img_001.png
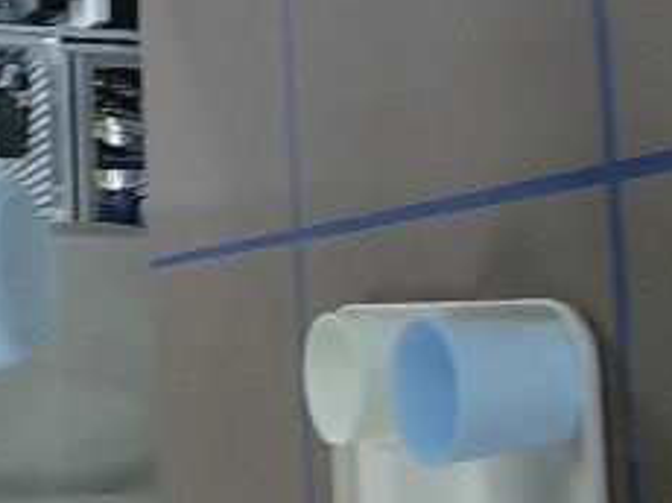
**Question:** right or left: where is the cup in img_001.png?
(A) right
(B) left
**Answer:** (A) right

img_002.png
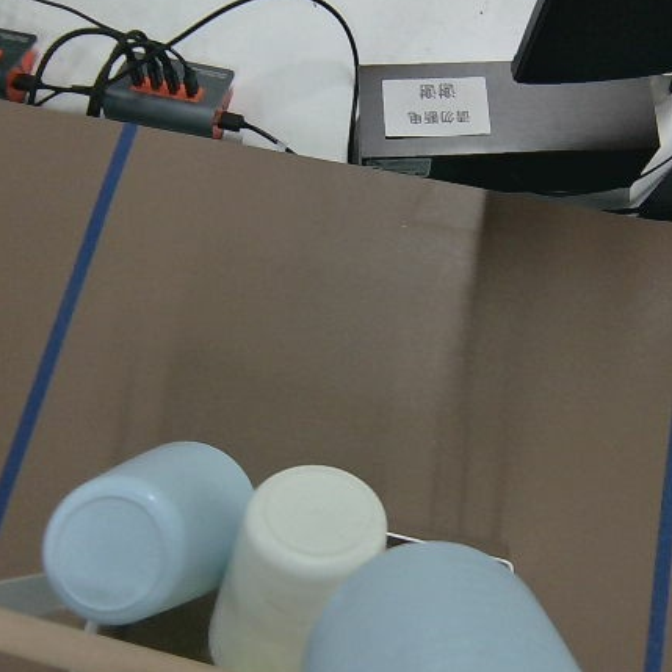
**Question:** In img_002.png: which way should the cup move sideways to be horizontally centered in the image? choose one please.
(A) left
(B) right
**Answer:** (B) right

